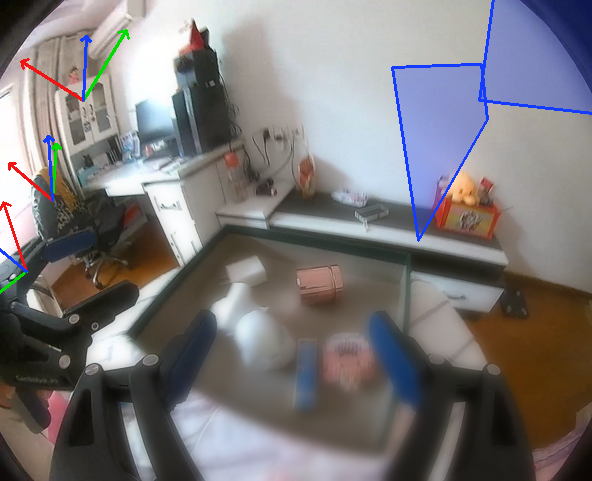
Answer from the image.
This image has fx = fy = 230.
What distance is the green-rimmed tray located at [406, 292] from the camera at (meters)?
0.230 m

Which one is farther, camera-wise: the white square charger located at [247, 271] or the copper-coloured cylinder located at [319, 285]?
the white square charger

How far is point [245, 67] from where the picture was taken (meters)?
0.917 m

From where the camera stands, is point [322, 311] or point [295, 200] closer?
point [322, 311]

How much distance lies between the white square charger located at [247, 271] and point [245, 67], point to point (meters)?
1.215 m

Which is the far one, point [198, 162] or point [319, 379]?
point [198, 162]

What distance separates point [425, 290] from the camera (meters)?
0.276 m

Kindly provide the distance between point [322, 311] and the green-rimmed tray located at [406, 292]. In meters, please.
0.102 m

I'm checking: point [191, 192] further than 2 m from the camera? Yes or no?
no

